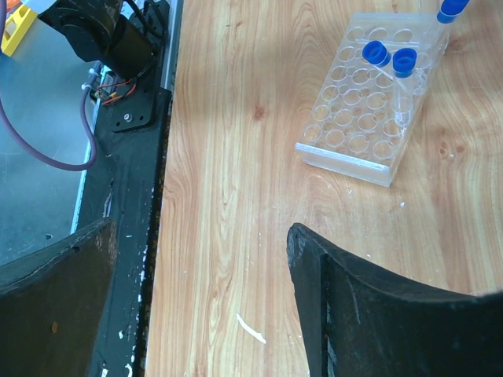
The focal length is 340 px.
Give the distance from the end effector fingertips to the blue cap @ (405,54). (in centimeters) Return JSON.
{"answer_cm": 16.8}
